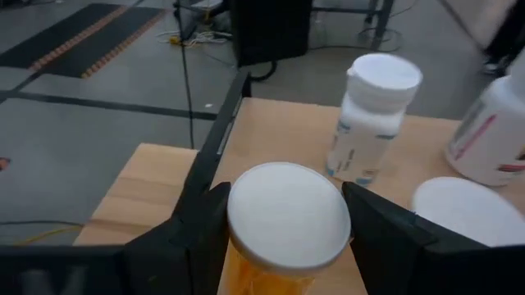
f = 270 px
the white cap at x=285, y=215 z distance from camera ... 0.09 metres
